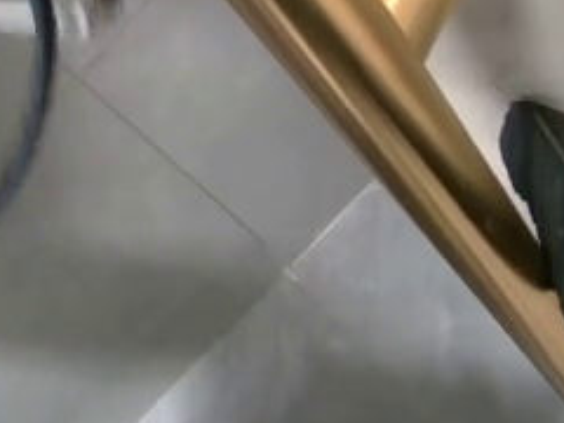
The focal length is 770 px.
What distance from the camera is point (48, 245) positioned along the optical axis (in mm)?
732

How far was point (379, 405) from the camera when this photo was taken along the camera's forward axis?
0.777 meters

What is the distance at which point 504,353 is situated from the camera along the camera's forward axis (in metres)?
0.744

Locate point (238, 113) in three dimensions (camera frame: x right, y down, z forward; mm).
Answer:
(-43, -95, 744)

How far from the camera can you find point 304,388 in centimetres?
82.4

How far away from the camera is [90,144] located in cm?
68.4

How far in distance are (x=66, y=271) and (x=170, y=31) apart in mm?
272

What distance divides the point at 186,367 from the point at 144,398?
6.5 centimetres

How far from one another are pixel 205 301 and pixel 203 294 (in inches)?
0.46

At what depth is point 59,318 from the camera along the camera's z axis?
799mm

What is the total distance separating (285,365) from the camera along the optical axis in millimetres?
847

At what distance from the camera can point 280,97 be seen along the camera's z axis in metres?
0.757

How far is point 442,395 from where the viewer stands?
0.752 m

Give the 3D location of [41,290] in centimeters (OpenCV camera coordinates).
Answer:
(-24.3, 8.0, 76.4)

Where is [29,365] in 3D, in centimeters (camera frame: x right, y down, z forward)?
(-27.3, 16.6, 81.9)

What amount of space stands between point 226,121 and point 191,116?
0.040m
